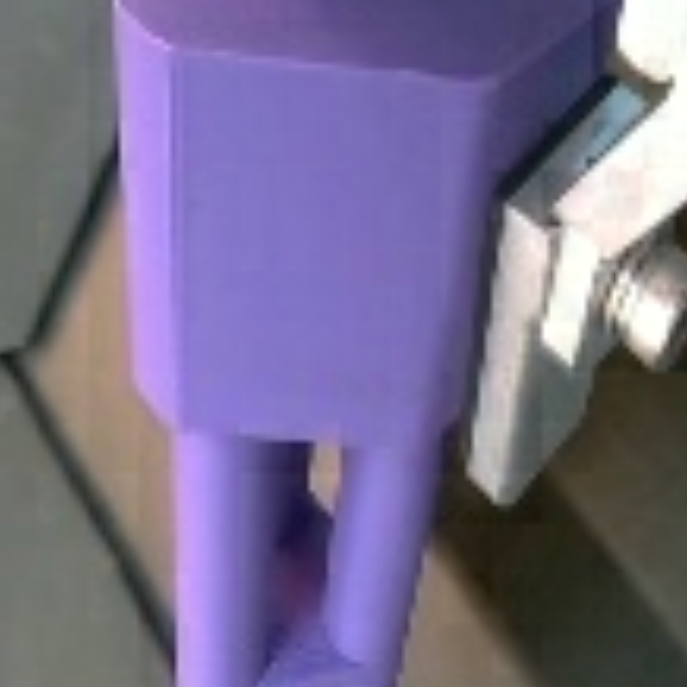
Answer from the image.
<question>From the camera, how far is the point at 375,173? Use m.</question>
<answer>0.106 m</answer>
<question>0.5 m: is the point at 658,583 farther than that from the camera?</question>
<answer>No</answer>
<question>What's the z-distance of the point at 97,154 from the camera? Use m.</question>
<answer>0.409 m</answer>
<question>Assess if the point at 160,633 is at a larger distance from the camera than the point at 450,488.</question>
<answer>Yes</answer>
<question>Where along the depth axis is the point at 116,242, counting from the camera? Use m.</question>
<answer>0.414 m</answer>
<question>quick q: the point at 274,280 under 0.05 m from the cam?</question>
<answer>No</answer>
